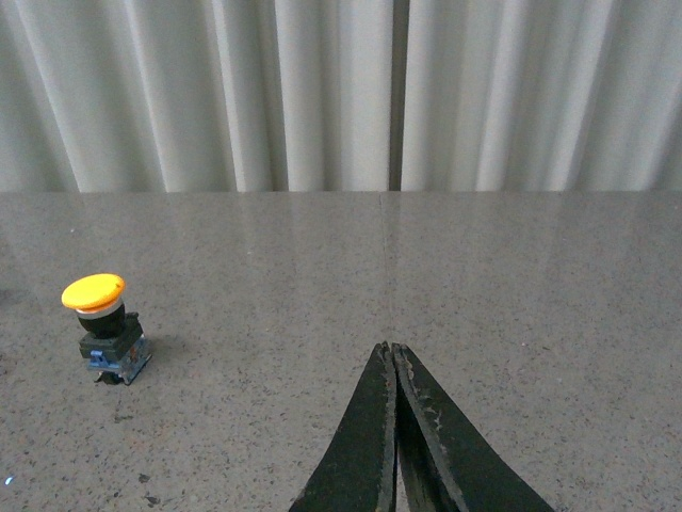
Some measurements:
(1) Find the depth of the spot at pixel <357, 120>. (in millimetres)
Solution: 621
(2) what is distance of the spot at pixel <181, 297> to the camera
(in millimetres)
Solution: 415
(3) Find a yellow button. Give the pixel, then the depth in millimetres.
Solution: <102, 328>, 286 millimetres
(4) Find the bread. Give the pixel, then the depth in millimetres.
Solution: Not visible
